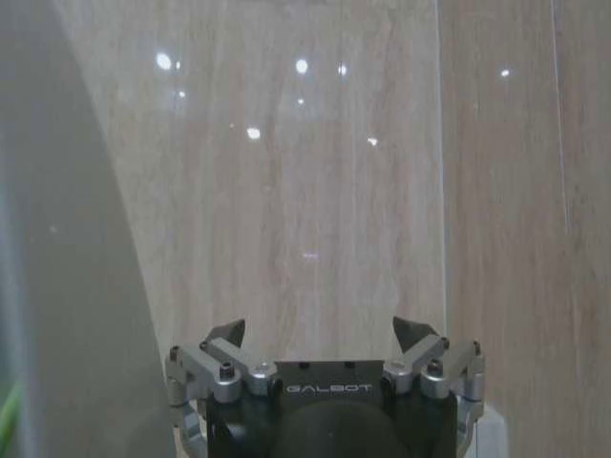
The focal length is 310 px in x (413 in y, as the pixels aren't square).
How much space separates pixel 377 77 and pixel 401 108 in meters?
0.059

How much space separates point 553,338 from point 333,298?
27.2 cm

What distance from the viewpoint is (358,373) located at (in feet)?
0.423

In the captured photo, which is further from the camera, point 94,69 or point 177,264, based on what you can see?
point 94,69

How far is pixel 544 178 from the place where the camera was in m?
0.292

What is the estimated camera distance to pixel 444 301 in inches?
18.83

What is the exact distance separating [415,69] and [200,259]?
0.442 metres

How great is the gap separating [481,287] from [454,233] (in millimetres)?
89

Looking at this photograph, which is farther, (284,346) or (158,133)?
(158,133)

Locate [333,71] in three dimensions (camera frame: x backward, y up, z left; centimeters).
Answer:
(-54.5, 21.5, -4.6)

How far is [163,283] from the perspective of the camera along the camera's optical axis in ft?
1.581

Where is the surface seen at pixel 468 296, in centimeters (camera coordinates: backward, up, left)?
(-41.8, -6.3, -21.8)

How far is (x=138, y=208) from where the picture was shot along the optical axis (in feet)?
1.645

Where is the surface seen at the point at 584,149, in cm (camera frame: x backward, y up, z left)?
(-25.0, 5.2, -22.5)

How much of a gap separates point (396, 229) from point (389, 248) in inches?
1.03

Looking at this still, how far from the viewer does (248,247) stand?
49.1 centimetres

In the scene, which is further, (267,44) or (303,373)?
(267,44)

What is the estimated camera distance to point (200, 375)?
133 mm

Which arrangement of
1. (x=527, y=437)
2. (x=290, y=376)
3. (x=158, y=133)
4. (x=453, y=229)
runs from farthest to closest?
(x=158, y=133) → (x=453, y=229) → (x=527, y=437) → (x=290, y=376)

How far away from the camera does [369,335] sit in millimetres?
470

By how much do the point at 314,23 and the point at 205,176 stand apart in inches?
11.33

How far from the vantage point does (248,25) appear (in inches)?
22.16

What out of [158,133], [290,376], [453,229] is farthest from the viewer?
[158,133]
